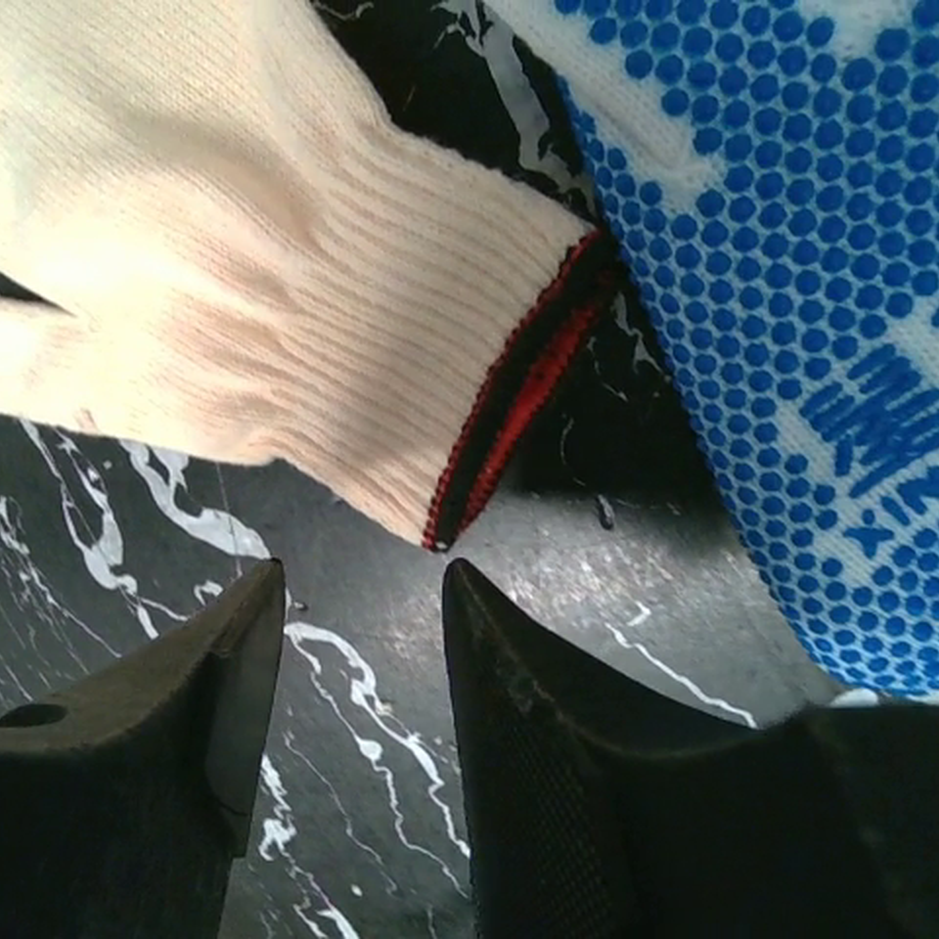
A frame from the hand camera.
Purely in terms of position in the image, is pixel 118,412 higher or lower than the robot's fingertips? higher
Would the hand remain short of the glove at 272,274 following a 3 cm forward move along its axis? yep
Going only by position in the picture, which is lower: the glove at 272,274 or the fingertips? the fingertips
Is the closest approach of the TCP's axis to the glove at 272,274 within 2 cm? nope
